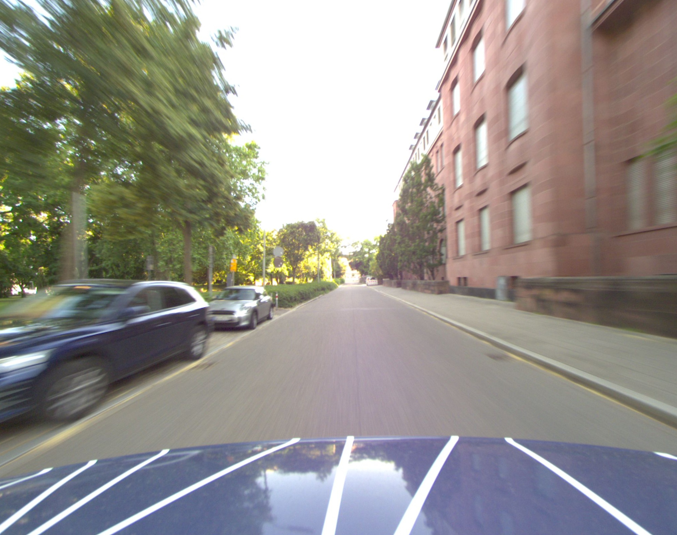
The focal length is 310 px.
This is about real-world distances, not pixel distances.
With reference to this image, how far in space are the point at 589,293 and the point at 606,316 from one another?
75 cm

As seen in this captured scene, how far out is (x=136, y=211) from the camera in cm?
1387

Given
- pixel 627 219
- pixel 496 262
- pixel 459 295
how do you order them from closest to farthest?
pixel 627 219 < pixel 496 262 < pixel 459 295

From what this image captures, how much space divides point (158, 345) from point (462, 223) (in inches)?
730

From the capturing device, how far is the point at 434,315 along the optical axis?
1219cm

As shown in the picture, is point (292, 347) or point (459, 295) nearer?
point (292, 347)

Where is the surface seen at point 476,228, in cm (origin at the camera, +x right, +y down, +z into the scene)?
(761, -213, 1677)

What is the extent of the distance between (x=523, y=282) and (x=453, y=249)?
10.4 metres

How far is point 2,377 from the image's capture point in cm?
320

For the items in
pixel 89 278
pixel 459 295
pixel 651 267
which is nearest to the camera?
pixel 651 267

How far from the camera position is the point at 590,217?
9951 mm

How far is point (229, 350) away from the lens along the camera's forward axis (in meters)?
7.98

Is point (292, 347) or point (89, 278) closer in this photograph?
point (292, 347)

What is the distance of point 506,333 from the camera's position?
774 cm

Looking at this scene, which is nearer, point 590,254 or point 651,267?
point 651,267

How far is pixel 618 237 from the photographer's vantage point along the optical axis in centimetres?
966

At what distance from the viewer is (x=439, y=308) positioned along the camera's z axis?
14.5 metres

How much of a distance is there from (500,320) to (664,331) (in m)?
4.21

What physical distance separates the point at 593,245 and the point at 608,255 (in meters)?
0.59

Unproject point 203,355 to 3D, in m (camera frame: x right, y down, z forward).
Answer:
(-2.94, 1.95, 6.80)

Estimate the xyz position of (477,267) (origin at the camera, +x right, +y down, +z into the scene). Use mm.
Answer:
(7514, 45, 16340)

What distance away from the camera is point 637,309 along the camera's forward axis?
599 cm

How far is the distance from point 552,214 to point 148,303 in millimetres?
11771
